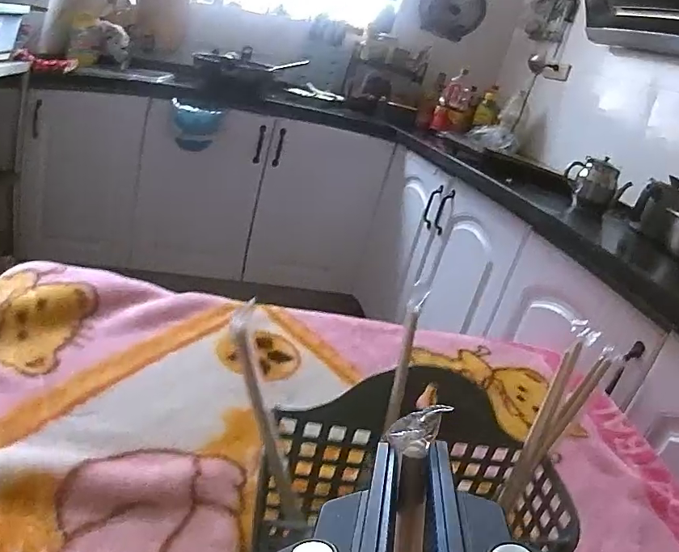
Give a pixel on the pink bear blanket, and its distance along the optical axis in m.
(46,431), 0.338 m
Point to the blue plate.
I don't see a blue plate.
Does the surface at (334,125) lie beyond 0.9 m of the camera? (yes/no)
yes
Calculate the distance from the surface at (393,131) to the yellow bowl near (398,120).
I don't see a yellow bowl.
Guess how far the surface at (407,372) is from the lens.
about 0.256 m
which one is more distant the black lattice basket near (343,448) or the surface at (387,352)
the surface at (387,352)
